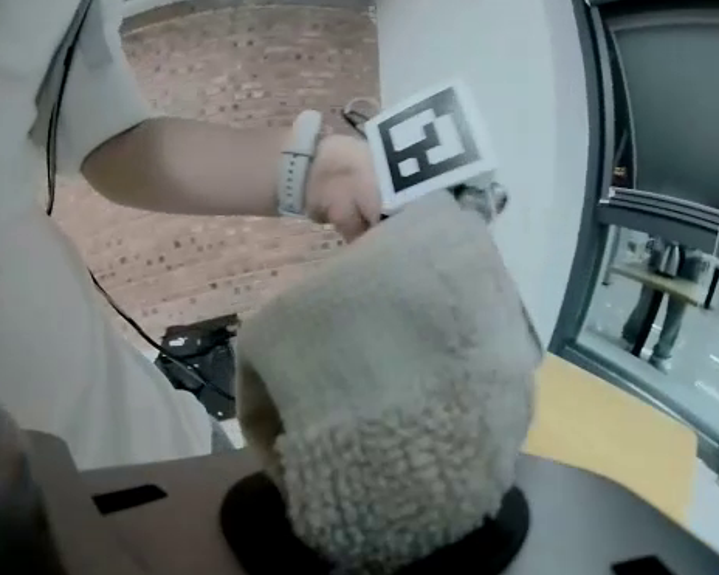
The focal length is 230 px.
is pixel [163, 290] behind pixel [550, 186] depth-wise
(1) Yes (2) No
(1) Yes
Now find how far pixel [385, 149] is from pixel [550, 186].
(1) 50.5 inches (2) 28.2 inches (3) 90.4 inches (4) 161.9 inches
(2) 28.2 inches
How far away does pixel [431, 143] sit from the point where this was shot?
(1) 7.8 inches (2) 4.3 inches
(2) 4.3 inches
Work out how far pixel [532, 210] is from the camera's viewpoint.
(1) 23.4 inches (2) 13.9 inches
(1) 23.4 inches
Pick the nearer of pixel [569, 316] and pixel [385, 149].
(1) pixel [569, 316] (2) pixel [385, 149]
(2) pixel [385, 149]
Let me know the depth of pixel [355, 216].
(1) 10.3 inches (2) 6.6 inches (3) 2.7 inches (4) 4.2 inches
(2) 6.6 inches
